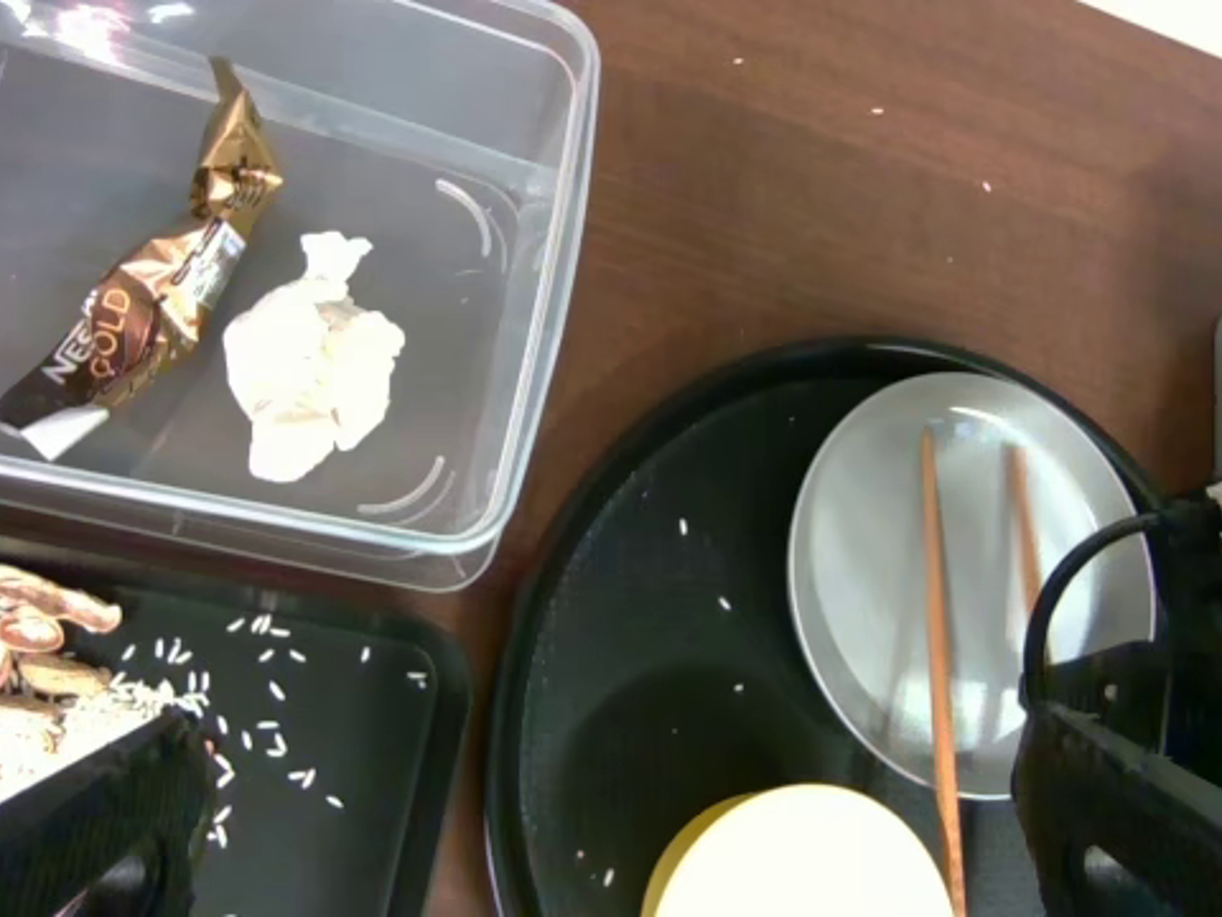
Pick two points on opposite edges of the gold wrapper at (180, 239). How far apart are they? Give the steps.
Physical size ≈ 14.0 cm
Endpoints: (43, 456), (259, 116)
Size in the image = √((259 - 43)² + (456 - 116)²) = 403 px
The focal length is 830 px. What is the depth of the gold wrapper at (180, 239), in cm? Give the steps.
Distance = focal length · physical size / size in the image = 830 · 14.0 / 403 = 28.8 cm
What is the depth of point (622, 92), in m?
0.400
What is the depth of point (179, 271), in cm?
29.7
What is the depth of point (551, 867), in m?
0.316
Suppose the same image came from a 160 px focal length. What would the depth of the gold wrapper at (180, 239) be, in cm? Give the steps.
Distance = focal length · physical size / size in the image = 160 · 14.0 / 403 = 5.6 cm
